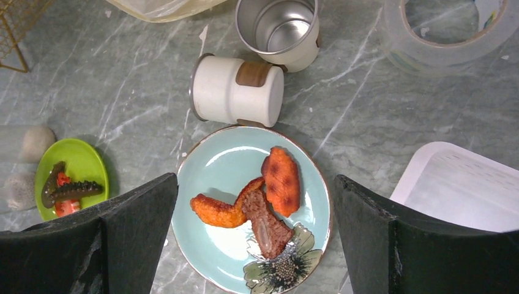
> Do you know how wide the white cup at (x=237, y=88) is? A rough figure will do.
~69 millimeters
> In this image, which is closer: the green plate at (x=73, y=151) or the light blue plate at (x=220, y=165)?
the light blue plate
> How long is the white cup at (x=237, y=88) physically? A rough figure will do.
~98 millimeters
